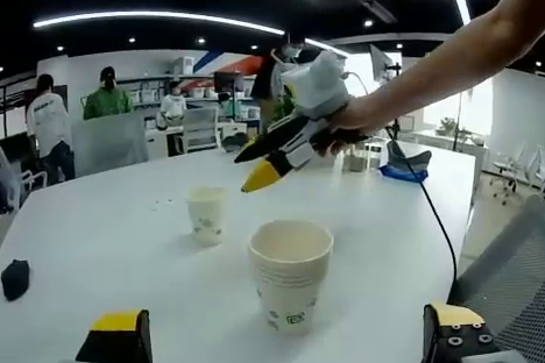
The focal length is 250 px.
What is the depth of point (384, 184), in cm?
72.7
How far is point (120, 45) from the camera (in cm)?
348.8
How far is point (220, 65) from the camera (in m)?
5.410
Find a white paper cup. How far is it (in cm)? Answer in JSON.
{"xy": [289, 249], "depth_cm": 24.0}
